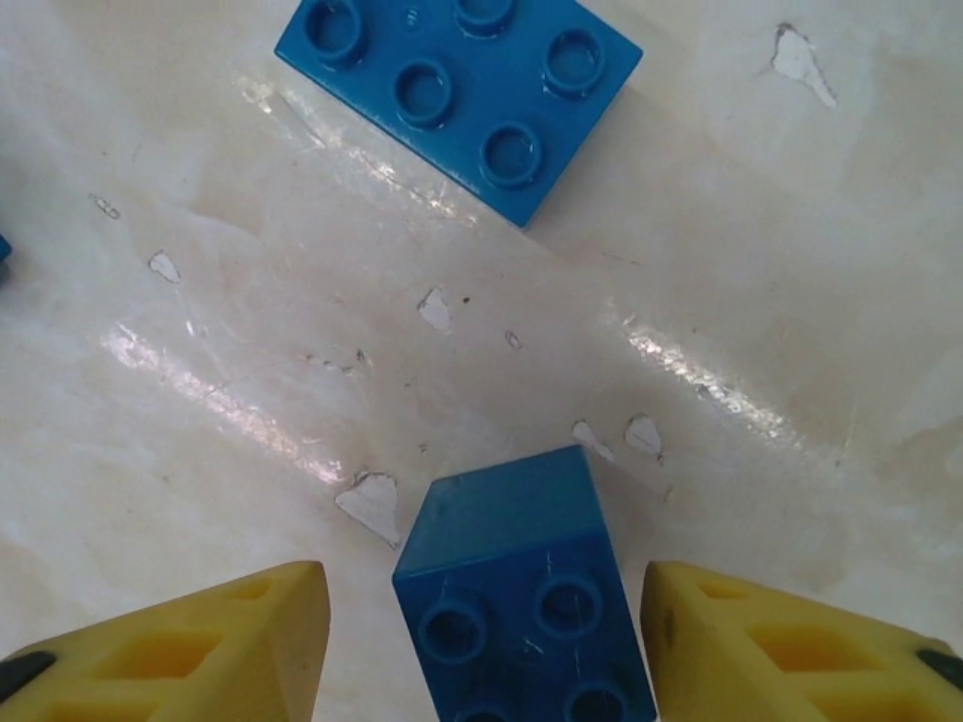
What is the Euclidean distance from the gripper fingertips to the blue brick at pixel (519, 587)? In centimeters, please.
~1.3 cm
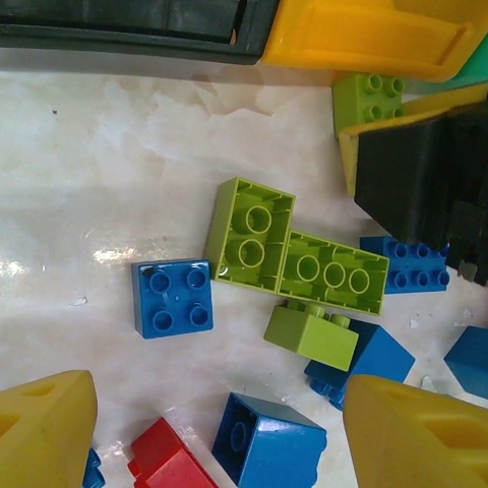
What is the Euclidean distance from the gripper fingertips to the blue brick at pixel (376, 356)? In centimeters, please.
~13.2 cm
